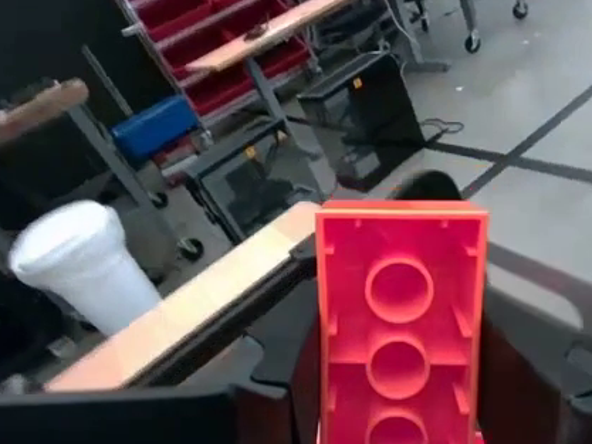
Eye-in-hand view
How much further from the camera does pixel (44,183) appear to be than pixel (127,334)?
[1] 2.27 m
[2] 4.43 m
[1] 2.27 m
Judging by depth only, is the orange block near (398,335) nearer to the viewer than pixel (516,134)?
[1] No
[2] Yes
[2] Yes
From the camera, how far is pixel (129,132)?
[1] 3.11 m
[2] 4.49 m
[1] 3.11 m
Please tell me the depth of pixel (497,440) as seen from the camera.
[1] 0.09 m
[2] 0.05 m
[1] 0.09 m
Depth to pixel (393,16), please.
[1] 3.22 m
[2] 4.62 m
[1] 3.22 m
Not the pixel distance, the real one: how far is pixel (497,440) from the orange block near (398,335)?
[1] 0.02 m
[2] 0.03 m
[2] 0.03 m
Guess how far pixel (574,396) is from the lens.
[1] 0.02 m
[2] 0.03 m
[3] 0.04 m
[4] 0.06 m
[4] 0.06 m
